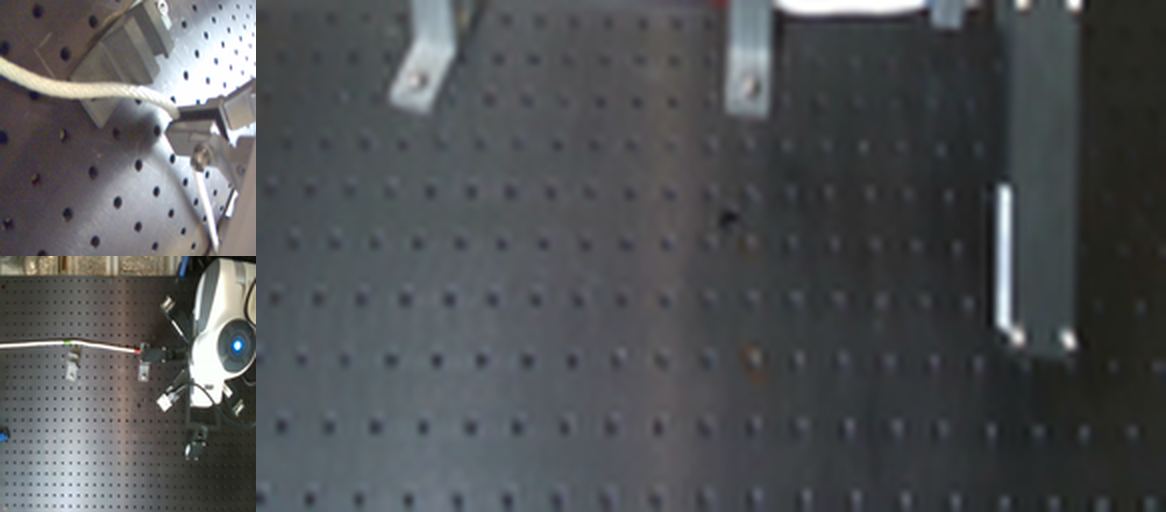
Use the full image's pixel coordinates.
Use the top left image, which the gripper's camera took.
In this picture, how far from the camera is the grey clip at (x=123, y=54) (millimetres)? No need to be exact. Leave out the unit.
117
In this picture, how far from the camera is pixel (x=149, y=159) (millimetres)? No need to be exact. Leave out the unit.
151
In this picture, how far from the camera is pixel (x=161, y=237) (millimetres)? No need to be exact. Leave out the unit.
161
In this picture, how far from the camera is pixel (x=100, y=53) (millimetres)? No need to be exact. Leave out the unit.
121
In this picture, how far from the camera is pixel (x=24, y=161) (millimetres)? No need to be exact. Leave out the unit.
101
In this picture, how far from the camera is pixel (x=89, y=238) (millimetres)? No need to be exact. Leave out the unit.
124
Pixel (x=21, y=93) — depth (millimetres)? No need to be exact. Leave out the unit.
98
